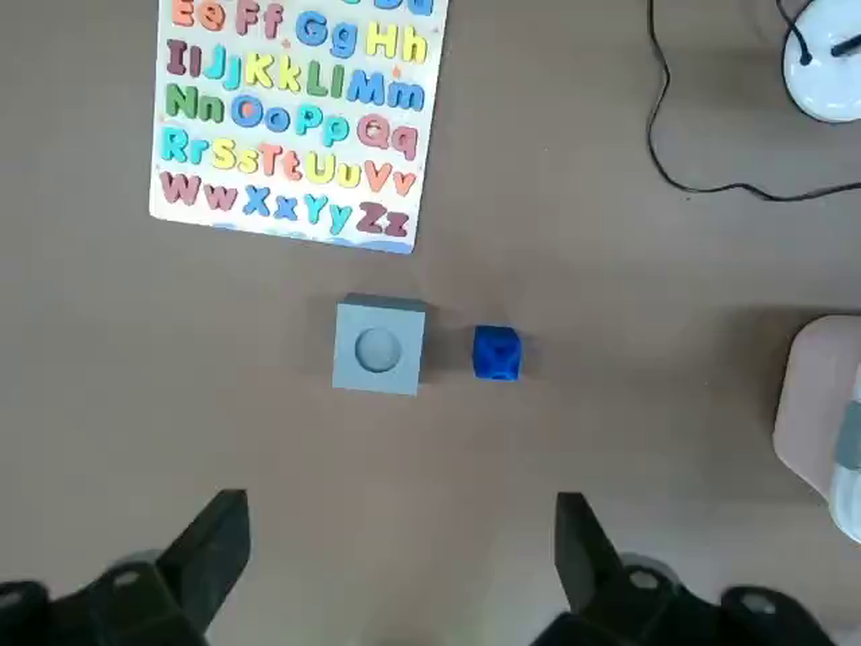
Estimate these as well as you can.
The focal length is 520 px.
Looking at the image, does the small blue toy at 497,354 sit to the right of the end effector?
Yes
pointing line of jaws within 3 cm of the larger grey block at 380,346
No
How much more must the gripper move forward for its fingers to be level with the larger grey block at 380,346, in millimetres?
395
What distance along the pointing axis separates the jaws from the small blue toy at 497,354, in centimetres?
39.3
